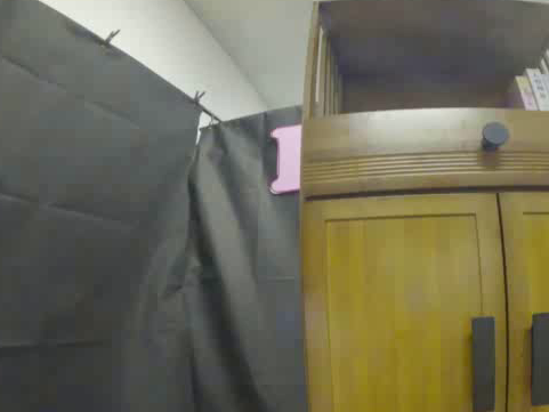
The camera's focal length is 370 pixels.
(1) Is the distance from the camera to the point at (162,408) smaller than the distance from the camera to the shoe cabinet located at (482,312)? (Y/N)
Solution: N
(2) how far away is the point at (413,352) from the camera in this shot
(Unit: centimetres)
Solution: Estimated at 40.1 centimetres.
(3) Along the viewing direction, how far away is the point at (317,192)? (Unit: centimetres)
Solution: The camera is 50.9 centimetres from the point at (317,192).
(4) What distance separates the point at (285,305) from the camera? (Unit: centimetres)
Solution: Approximately 111.5 centimetres.
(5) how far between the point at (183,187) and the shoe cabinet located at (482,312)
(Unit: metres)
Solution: I'd say 1.201 metres.
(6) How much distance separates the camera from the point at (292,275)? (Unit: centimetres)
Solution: It's roughly 113.8 centimetres from the lens.
